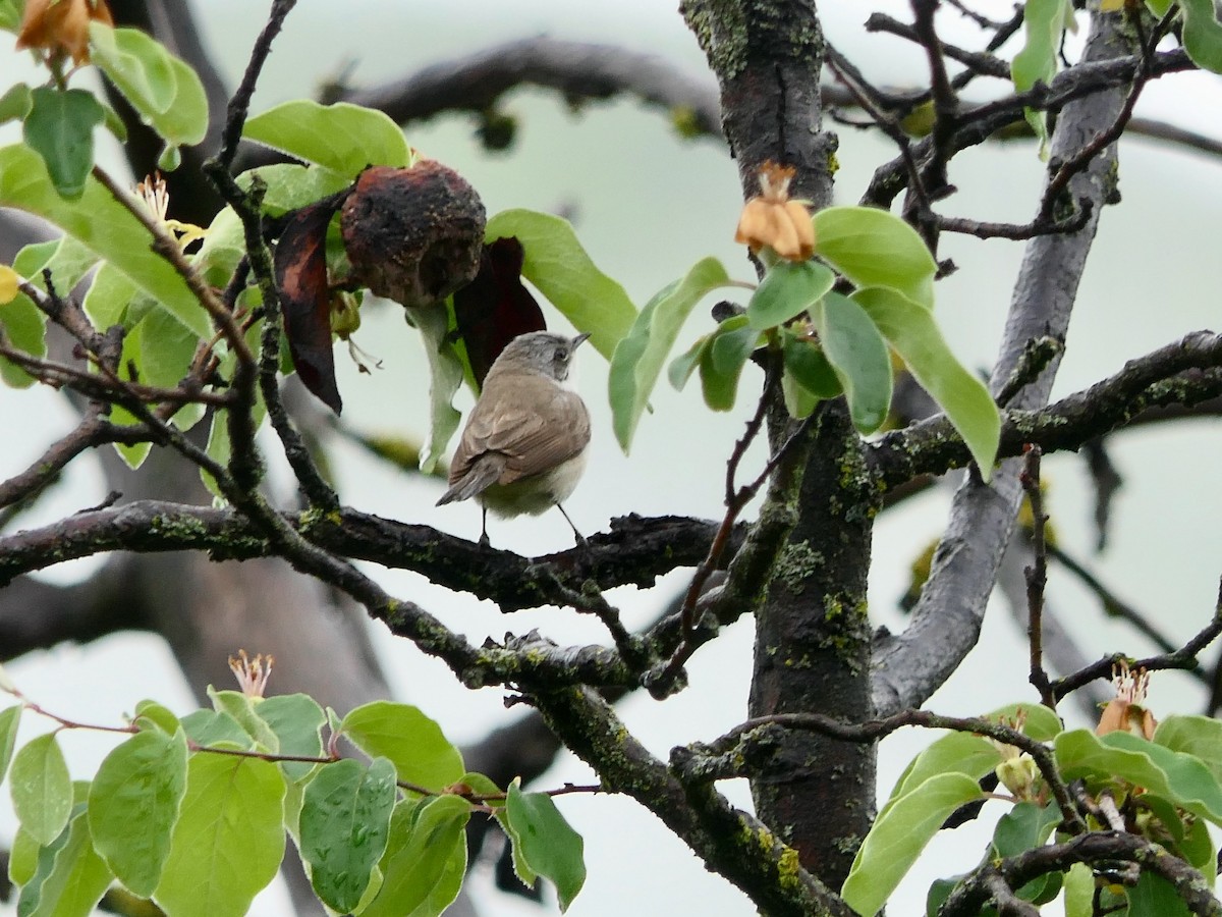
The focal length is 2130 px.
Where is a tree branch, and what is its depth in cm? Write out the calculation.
Position in the image: (1000, 499)
Endpoints: (917, 704), (1117, 19)
Apparent size = √((1117 - 917)² + (704 - 19)²) = 714 px
Real size ≈ 35.3 cm
Depth = focal length · real size / apparent size = 2130 · 35.3 / 714 = 105.3 cm
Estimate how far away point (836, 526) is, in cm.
86.4
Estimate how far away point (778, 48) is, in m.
0.910
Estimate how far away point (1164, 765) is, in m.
0.699
